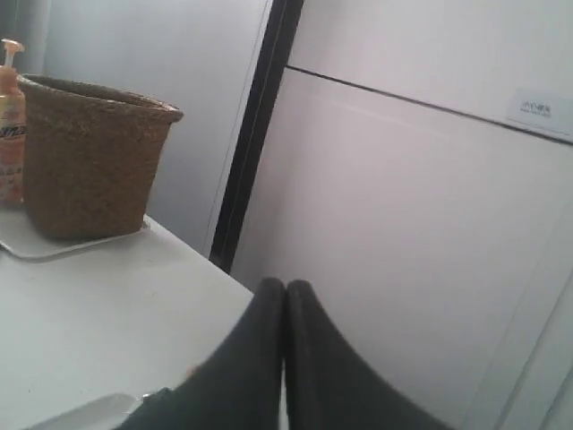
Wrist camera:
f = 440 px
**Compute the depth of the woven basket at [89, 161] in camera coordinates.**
64.4 centimetres.

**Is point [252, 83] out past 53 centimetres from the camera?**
yes

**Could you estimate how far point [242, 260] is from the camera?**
Maybe 124.7 centimetres.

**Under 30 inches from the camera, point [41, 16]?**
no

